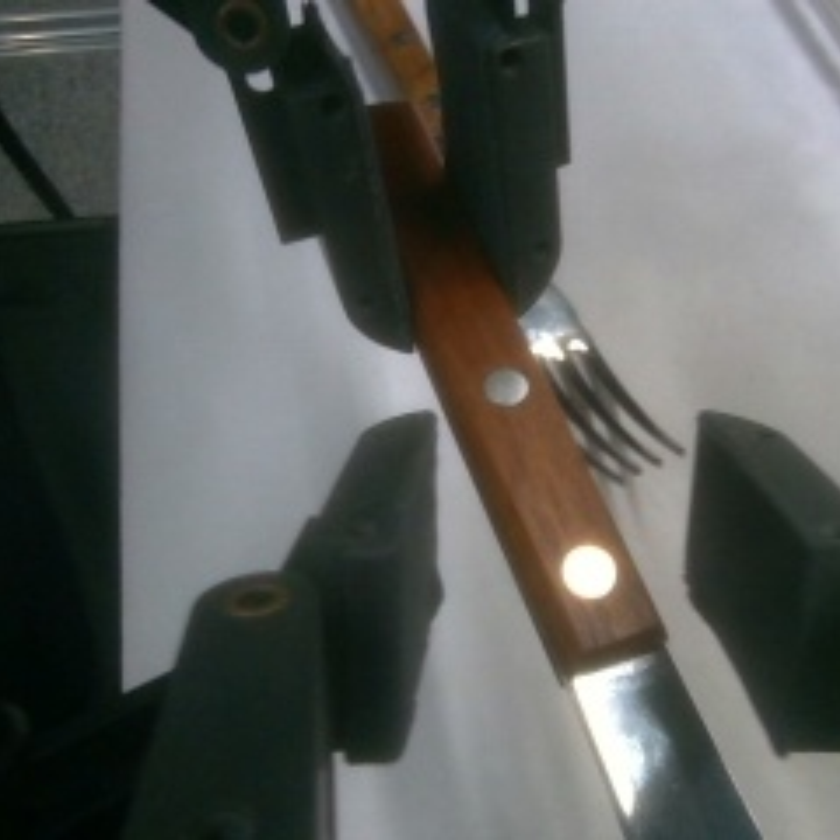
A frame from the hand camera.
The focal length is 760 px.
From this photo, how wide is the handle located at [572, 565] (inches)? Number only.
Answer:
0.5
camera to the fork located at [593, 393] distance pls
Answer in inches. Number only.
Answer:
7.0
Along the viewing direction, how far away is the handle located at [572, 565] (inches)? Number only.
Answer:
3.5
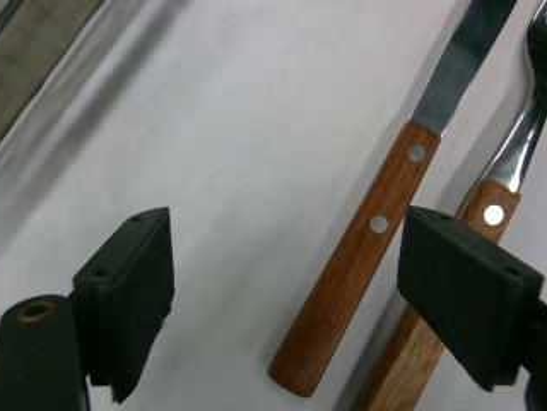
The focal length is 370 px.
From this photo, how wide is the wooden handle located at [303, 357] (inches)? Number only.
Answer:
0.6
camera to the wooden handle located at [303, 357] distance pls
Answer in inches. Number only.
Answer:
4.8
